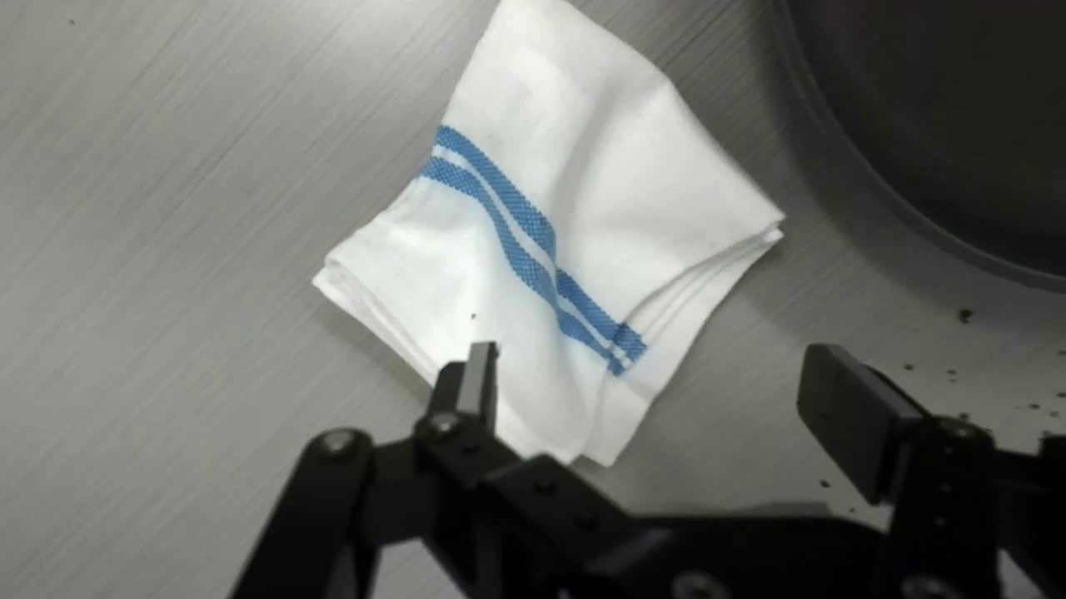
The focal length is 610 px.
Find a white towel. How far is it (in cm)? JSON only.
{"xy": [579, 225], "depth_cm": 26.7}
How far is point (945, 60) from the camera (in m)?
0.249
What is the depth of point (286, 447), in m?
0.314
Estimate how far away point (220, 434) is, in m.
0.313
